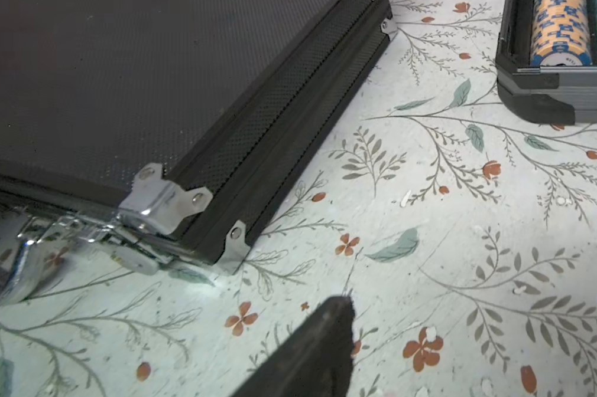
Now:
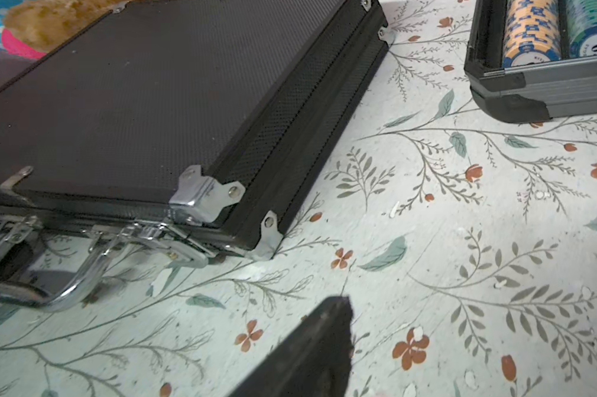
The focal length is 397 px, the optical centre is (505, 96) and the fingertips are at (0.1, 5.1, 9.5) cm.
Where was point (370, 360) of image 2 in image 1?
[378, 357]
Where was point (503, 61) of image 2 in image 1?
[532, 58]
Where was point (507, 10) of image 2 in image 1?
[536, 5]
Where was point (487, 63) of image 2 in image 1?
[518, 58]
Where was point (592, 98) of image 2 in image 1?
out of view
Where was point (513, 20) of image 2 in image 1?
[545, 17]
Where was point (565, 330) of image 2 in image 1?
[588, 345]
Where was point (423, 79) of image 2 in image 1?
[437, 64]
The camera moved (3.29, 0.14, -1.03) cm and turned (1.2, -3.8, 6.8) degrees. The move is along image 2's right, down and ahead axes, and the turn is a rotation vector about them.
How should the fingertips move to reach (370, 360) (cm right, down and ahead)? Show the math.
In image 1: (378, 357)
Lens distortion: small
Corrected for the turn = (378, 357) rotated by (-1.2, 3.8, -6.8) degrees = (437, 376)
Disparity in x = 437 - 370 = 67 px
Pixels from centre = 437 - 505 = -68 px
Depth = (focal length * move right - pixels from centre * move ahead) / disparity = (397 * 3.29 - (-68) * (-1.03)) / 67 = (1306.13 - 70.04) / 67 = 1236.09 / 67 = 18.4 cm
Right of the camera ≈ -6.3 cm
Down from the camera ≈ 11.4 cm
From the fingertips = (right, down, depth) - fingertips = (-6.3, 11.4, 18.4) - (0.1, 5.1, 9.5) = (-6.4, 6.3, 8.9) cm
Would the fingertips close on that exact spot? no
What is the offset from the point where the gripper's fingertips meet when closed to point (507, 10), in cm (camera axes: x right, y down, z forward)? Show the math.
In image 1: (536, 5)
Lens distortion: small
Corrected for the turn = (536, 5) rotated by (-1.2, 3.8, -6.8) degrees = (552, 9)
Disparity in x = 552 - 507 = 45 px
Pixels from centre = 552 - 505 = 47 px
Depth = (focal length * move right - pixels from centre * move ahead) / disparity = (397 * 3.29 - 47 * (-1.03)) / 45 = (1306.13 - (-48.41)) / 45 = 1354.54 / 45 = 30.1 cm
Right of the camera ≈ 0.1 cm
Down from the camera ≈ -6.1 cm
From the fingertips = (right, down, depth) - fingertips = (0.1, -6.1, 30.1) - (0.1, 5.1, 9.5) = (0.0, -11.2, 20.6) cm
Would the fingertips close on that exact spot? no
